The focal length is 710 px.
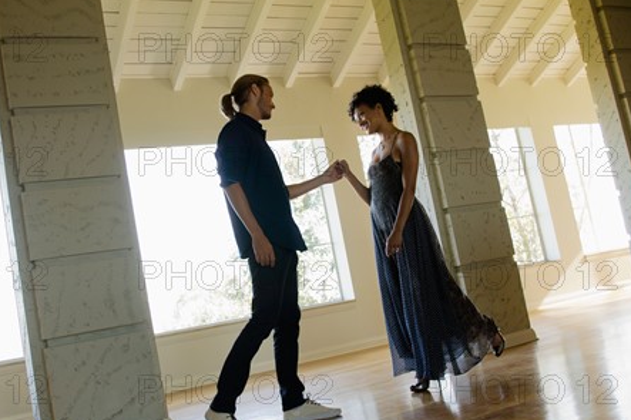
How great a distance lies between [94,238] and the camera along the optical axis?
127 inches

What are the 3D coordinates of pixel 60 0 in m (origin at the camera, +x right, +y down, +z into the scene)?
(-1.23, -1.01, 3.37)

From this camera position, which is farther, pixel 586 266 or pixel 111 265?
pixel 586 266

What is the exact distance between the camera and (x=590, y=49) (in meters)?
5.69

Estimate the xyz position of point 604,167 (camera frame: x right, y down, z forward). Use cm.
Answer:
(359, -53, 904)

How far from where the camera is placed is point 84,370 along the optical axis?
122 inches

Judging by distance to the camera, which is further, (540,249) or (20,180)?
(540,249)

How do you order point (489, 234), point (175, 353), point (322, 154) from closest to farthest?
1. point (489, 234)
2. point (175, 353)
3. point (322, 154)

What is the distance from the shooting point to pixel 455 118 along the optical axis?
4.53 meters

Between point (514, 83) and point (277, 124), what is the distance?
3215 mm

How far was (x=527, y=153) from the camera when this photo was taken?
8424 millimetres

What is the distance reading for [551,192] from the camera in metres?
8.40

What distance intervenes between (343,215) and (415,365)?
375cm

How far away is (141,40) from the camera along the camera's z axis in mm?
5685

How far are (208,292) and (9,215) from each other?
10.9ft

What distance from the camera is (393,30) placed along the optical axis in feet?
14.8

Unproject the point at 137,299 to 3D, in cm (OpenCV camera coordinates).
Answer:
(-83, 42, 328)

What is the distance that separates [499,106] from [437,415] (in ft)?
20.0

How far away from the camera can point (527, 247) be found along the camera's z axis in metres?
8.30

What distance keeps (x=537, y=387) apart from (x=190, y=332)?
3.69 m

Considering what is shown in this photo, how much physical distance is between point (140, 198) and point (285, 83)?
1802 millimetres

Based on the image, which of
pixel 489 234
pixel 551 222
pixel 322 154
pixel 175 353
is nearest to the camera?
pixel 489 234
